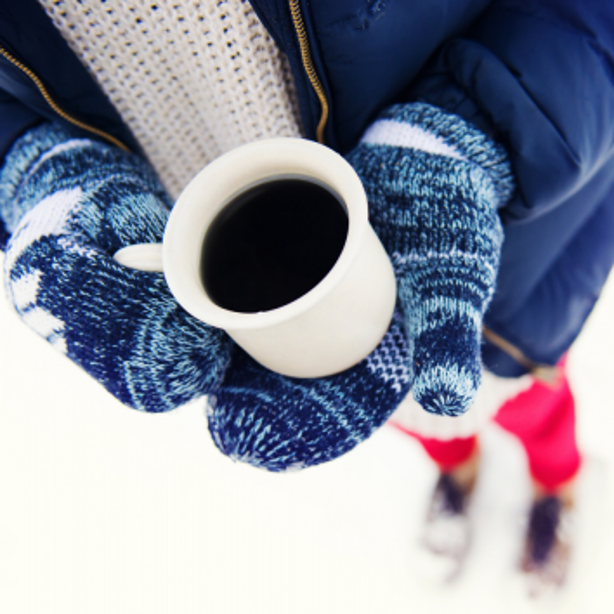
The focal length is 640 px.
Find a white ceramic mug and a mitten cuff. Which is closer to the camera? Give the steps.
White ceramic mug: at (302, 320), depth ≈ 24.9 cm
Mitten cuff: at (443, 141), depth ≈ 31.5 cm
Comparison: 24.9 < 31.5
Answer: white ceramic mug
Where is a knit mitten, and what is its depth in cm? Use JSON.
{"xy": [437, 238], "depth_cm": 30.2}
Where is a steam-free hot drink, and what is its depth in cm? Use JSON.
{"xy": [273, 245], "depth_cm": 29.5}
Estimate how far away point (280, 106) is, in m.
0.341
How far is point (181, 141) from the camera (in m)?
0.382
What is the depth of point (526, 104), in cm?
31.4
